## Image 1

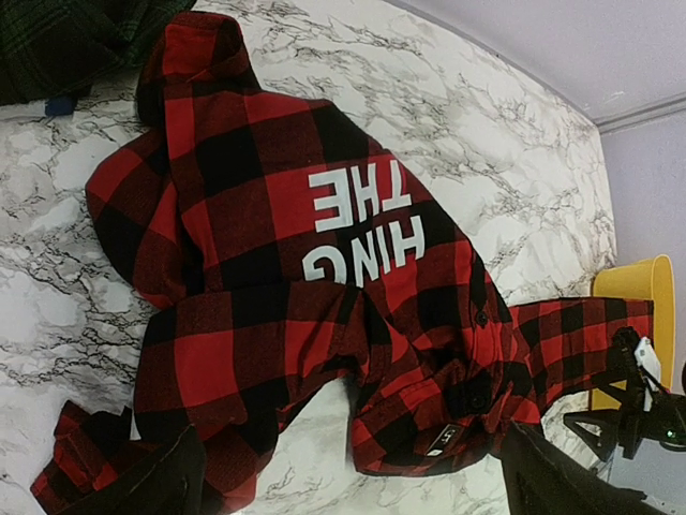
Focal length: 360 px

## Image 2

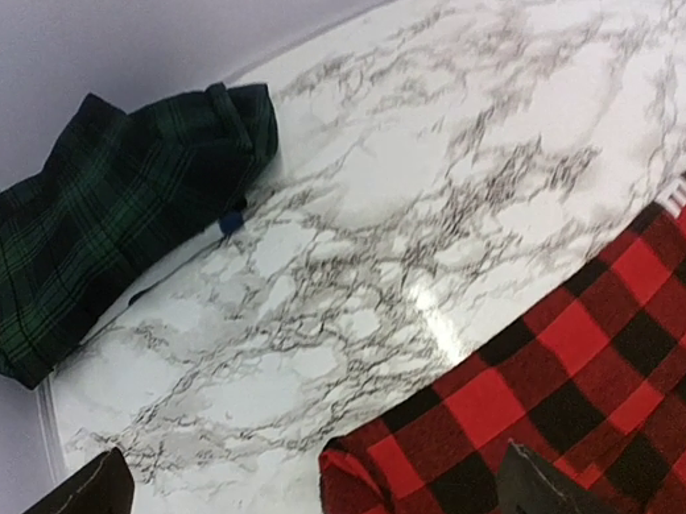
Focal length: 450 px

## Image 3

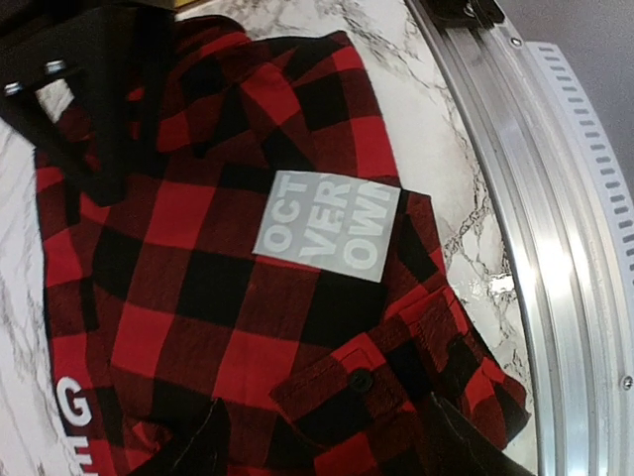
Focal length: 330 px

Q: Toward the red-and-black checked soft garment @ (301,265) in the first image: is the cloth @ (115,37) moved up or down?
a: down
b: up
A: a
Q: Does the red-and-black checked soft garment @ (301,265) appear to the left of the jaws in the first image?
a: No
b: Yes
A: b
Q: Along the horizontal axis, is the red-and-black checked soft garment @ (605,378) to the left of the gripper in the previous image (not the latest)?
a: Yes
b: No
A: b
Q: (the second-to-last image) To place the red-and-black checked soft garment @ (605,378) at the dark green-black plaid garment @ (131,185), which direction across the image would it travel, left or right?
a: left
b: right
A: a
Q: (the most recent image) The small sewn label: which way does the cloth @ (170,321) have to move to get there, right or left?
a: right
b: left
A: a
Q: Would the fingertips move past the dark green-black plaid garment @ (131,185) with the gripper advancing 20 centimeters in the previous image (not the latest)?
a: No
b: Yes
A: a
